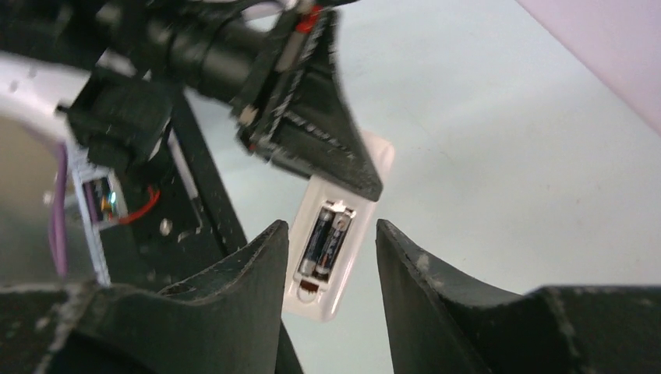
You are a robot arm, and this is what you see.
How much farther than the surface at x=79, y=113 is the surface at x=539, y=237 from the camera?
A. 0.17 metres B. 0.23 metres C. 0.46 metres D. 0.33 metres
=> A.
How much farther than the surface at x=319, y=209 is the surface at x=489, y=197 from the camera?
A. 0.26 metres B. 0.56 metres C. 0.12 metres D. 1.21 metres
=> A.
How much farther than the surface at x=252, y=298 is the surface at x=581, y=264 from the camera?
A. 1.56 metres B. 0.75 metres C. 0.36 metres
=> C.
For this image, determine the depth of the surface at x=376, y=132.
A. 0.11 metres B. 0.31 metres C. 0.19 metres D. 0.50 metres
=> D.
Give me the direct distance from the surface at x=79, y=113 to the surface at x=581, y=264.
A. 1.44 metres B. 0.39 metres C. 0.93 metres D. 0.60 metres
=> D.
I'm wondering how far the surface at x=252, y=298 is from the surface at x=539, y=237.
A. 2.30 metres B. 0.48 metres C. 5.01 metres D. 1.05 metres
=> B.
what is distance between the surface at x=319, y=209 and the surface at x=376, y=132
A. 0.18 metres B. 0.54 metres C. 0.31 metres
=> C.
